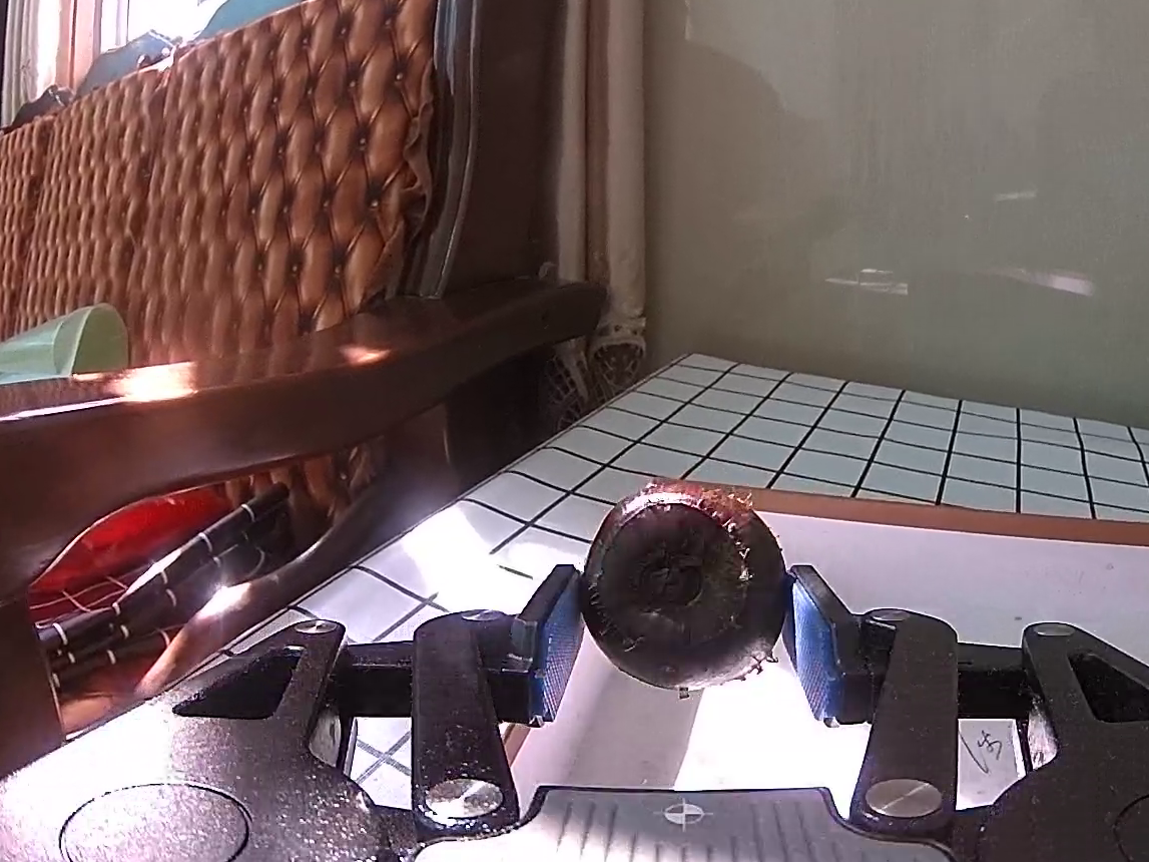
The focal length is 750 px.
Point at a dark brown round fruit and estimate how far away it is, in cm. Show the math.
Position in the image: (681, 592)
Opposite edges: (687, 486), (687, 692)
Apparent size = 692 - 486 = 206 px
True size: about 4.0 cm
Distance from the camera = focal length * true size / apparent size = 750 * 4.0 / 206 = 14.6 cm
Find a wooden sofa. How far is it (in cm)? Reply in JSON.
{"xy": [235, 191], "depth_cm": 60.2}
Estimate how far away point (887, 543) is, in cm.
30.4
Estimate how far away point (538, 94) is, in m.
0.589
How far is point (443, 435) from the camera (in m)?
0.519
